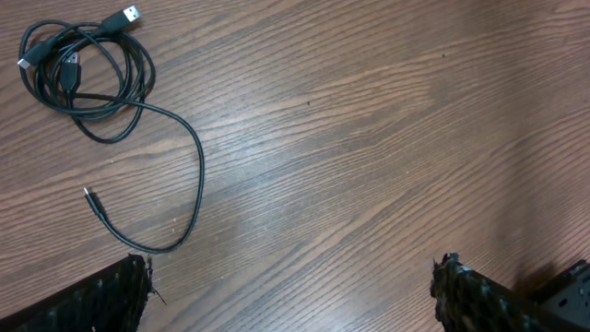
L/R offset to the flat metal USB plug at <132, 15> from the tips (mm)?
From here, 169 mm left.

distance left right from fingers to the thin pin plug at <88, 193> (mm)?
It comes to 208 mm left.

